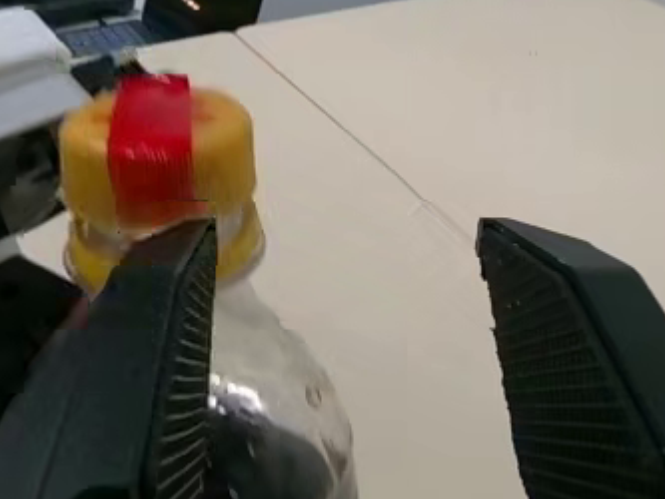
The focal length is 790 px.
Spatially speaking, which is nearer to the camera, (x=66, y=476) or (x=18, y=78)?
(x=66, y=476)

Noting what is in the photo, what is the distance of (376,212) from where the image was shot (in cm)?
44.8

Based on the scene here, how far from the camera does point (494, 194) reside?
18.31 inches

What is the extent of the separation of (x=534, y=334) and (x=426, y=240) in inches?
13.40

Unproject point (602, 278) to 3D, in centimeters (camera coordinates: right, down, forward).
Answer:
(2.6, 0.3, 8.0)

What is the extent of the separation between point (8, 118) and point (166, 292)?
6.8cm

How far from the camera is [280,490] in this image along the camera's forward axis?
0.120 meters

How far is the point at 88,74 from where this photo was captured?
0.514 feet

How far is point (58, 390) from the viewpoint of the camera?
2.63 inches

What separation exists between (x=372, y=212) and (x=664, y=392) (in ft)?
1.245

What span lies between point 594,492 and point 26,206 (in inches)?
4.78

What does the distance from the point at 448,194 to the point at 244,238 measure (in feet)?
1.188

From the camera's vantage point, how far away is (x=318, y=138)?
1.686 ft

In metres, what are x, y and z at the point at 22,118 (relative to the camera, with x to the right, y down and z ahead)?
(-0.054, -0.023, 0.131)

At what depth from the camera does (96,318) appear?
75mm

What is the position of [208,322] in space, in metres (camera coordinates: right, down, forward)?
(-0.015, 0.009, 0.097)

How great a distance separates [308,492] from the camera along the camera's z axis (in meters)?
0.122

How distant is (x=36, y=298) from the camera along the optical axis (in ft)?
0.530

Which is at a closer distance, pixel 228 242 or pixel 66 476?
pixel 66 476
